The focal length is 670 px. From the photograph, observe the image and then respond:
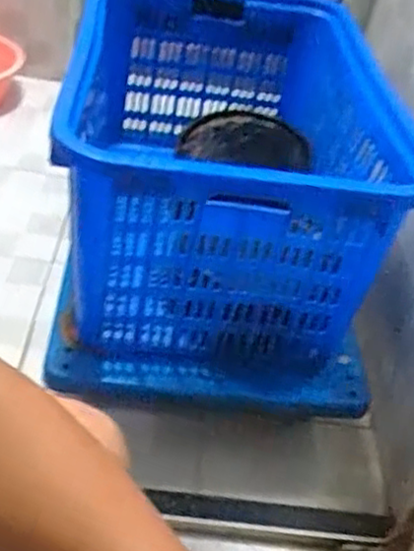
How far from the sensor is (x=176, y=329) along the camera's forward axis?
93.0cm

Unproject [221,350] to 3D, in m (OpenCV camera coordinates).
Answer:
(0.020, 0.104, 0.949)

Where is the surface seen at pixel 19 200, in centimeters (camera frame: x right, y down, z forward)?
(-41.5, -16.6, 146.2)

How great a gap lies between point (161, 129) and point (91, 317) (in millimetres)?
588

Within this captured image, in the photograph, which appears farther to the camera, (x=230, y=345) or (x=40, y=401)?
(x=230, y=345)

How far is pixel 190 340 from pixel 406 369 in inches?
13.79

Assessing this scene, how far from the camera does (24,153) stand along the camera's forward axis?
1676 millimetres

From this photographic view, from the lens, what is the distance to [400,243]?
102.2 centimetres

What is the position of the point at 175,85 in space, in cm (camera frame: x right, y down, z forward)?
(-6.3, -38.9, 134.2)

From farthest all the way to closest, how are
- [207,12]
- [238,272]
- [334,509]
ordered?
[207,12] > [334,509] > [238,272]

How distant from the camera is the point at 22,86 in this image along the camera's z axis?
68.96 inches

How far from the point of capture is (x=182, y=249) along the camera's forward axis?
84.0cm

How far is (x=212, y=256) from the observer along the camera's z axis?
0.85 metres

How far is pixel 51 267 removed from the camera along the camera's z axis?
128.1cm

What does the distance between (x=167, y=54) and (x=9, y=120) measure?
620 millimetres

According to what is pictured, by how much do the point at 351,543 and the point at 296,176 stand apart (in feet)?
1.68

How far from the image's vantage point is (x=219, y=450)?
106.8cm

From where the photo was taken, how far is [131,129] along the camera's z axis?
141.9cm

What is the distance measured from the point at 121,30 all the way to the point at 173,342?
2.247 ft

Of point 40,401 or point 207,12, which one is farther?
point 207,12

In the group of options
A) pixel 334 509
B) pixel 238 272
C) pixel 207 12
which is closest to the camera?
pixel 238 272

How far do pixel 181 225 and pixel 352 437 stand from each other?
1.696ft

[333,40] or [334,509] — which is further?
[333,40]
